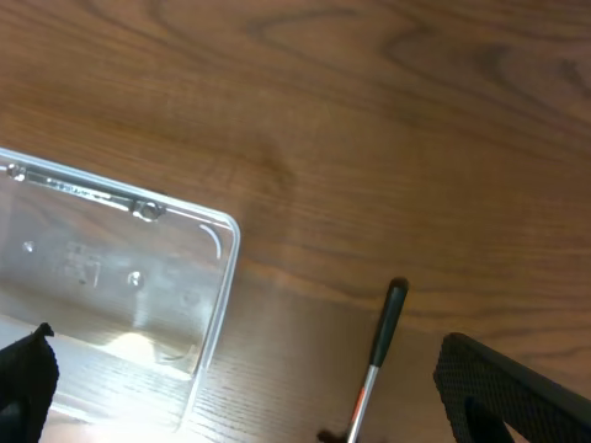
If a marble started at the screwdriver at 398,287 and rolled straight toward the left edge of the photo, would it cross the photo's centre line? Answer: Yes.
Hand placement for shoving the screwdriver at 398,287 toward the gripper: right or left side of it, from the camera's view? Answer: Right.
